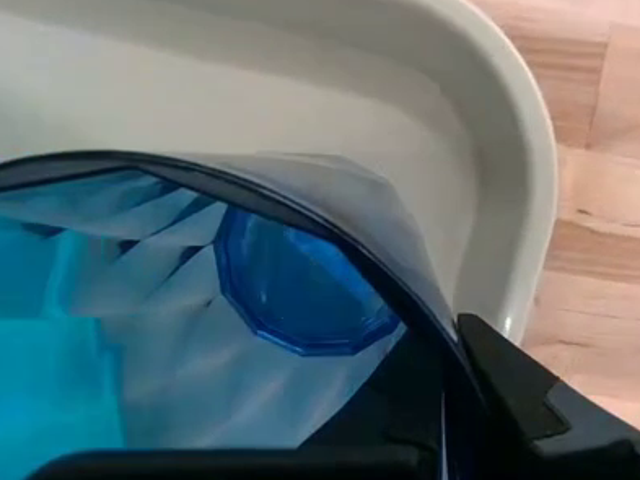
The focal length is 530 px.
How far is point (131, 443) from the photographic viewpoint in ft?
0.60

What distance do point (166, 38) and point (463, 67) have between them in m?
0.10

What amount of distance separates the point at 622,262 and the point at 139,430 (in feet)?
0.57

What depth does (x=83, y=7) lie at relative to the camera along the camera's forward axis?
0.19 m

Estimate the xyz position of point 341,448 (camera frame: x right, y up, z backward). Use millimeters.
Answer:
(2, -14, -36)

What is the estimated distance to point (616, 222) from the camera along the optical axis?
17.0 cm

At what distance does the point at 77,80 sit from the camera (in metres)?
0.19

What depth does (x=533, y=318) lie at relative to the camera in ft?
0.58

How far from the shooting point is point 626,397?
176 millimetres

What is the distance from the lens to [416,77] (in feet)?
0.57

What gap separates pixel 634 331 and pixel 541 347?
3.4 centimetres

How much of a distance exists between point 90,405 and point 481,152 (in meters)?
0.15

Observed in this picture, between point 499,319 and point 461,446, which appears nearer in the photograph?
point 461,446

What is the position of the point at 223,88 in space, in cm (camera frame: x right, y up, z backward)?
(-3.1, 5.1, -18.4)

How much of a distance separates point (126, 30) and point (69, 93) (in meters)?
0.03

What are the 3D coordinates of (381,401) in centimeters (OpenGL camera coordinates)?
(0.8, -2.1, -6.7)

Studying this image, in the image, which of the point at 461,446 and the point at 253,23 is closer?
the point at 461,446

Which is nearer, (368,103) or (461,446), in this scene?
(461,446)

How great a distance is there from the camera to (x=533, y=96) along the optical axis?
0.522 feet

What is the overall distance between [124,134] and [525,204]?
13.6cm

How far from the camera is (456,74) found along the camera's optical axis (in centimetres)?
16.9
